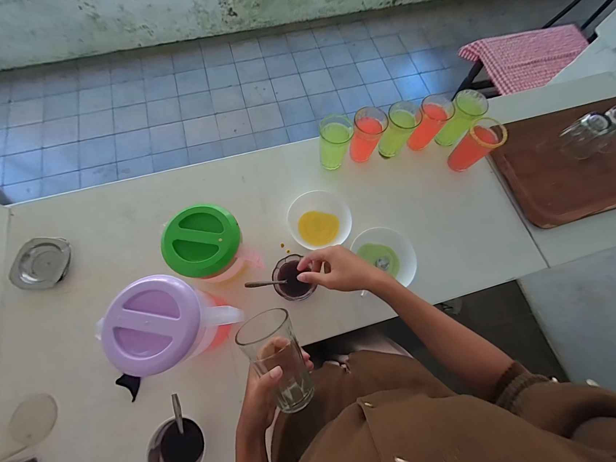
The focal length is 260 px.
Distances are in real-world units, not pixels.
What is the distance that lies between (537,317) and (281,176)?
1.575m

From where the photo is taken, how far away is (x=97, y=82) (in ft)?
6.200

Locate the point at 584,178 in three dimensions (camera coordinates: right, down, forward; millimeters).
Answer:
(821, -155, 776)

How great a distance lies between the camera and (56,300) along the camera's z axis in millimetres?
570

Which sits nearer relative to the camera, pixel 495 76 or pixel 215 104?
pixel 495 76

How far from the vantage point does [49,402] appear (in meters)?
0.511

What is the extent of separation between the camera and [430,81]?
6.739ft

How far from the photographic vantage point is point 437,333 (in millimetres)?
359

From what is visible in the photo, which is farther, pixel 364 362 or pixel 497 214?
pixel 497 214

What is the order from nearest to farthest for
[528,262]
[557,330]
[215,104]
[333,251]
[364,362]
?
1. [333,251]
2. [364,362]
3. [528,262]
4. [557,330]
5. [215,104]

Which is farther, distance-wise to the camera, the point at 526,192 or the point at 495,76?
the point at 495,76

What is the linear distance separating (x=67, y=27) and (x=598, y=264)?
126.22 inches

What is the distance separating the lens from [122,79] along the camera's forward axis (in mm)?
1906

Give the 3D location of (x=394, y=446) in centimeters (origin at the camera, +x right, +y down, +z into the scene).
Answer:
(7.2, 17.9, 21.7)

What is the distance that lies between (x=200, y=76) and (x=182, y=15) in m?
0.445

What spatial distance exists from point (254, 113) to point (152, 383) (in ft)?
5.461

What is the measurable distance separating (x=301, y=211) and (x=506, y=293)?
141.5 centimetres

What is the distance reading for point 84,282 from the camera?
23.23 inches

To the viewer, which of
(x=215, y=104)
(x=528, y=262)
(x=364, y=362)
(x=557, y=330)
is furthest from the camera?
(x=215, y=104)

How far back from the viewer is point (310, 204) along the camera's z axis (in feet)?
2.139

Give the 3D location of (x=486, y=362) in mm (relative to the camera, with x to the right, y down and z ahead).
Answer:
(228, 168, 333)

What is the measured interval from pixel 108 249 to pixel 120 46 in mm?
2107

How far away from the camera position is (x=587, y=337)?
115.9 centimetres
